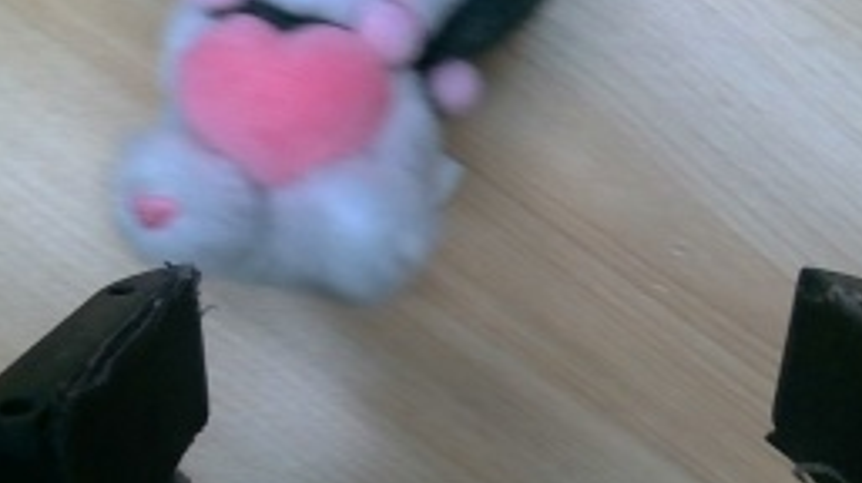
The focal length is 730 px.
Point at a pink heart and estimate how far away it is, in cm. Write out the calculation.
Position in the image: (283, 92)
Endpoints: (198, 133), (369, 47)
Size in the image = sqrt((369 - 198)^2 + (133 - 47)^2) = 191 px
Physical size: about 2.9 cm
Distance from the camera = focal length * physical size / size in the image = 730 * 2.9 / 191 = 11.1 cm
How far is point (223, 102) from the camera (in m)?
0.11
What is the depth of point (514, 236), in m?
0.16
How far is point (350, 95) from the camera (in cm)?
10.9
